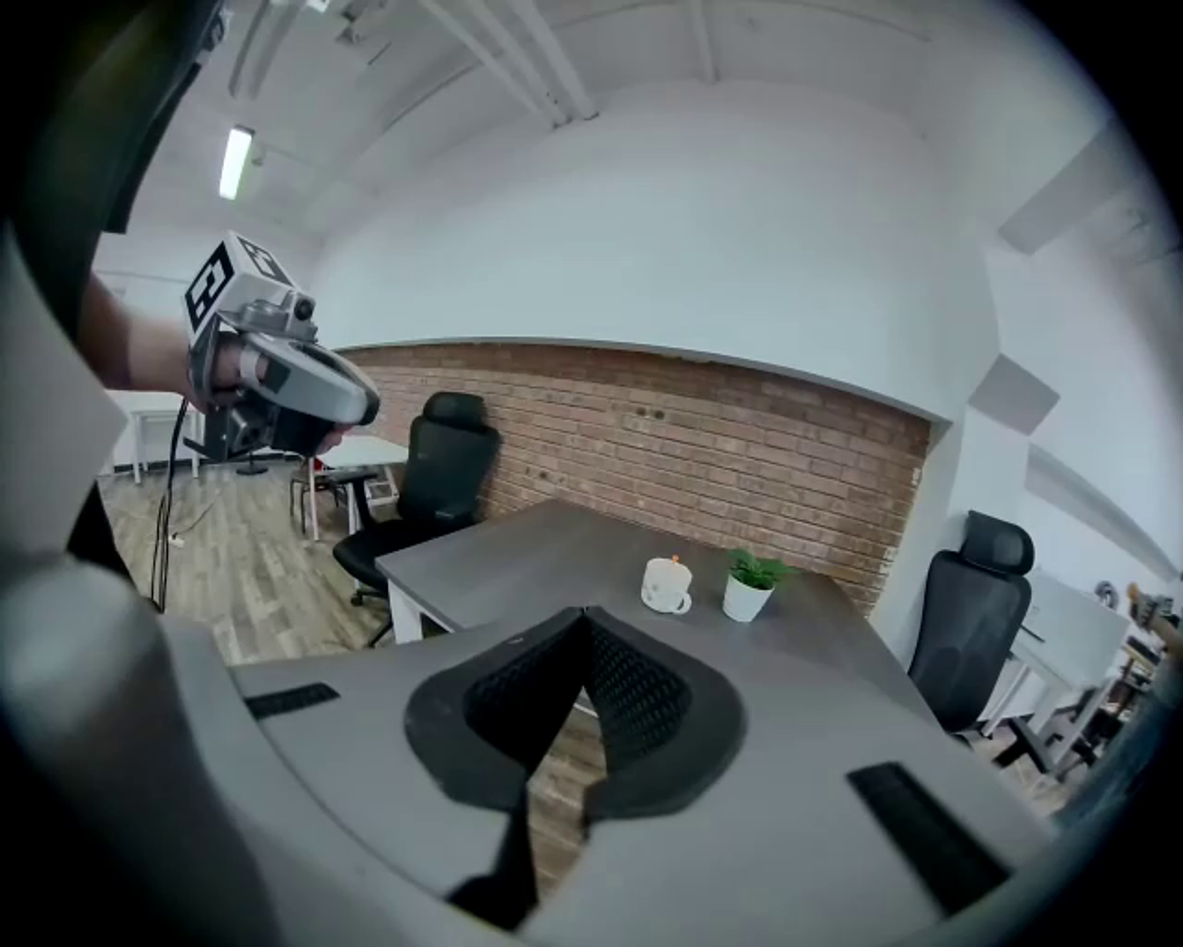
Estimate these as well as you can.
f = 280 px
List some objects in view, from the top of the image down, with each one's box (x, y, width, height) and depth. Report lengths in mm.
- black office chair: [333, 392, 166, 205], 1319 mm
- white table: [309, 435, 100, 107], 1358 mm
- potted green plant: [723, 549, 74, 74], 551 mm
- white ceramic mug: [641, 559, 52, 55], 551 mm

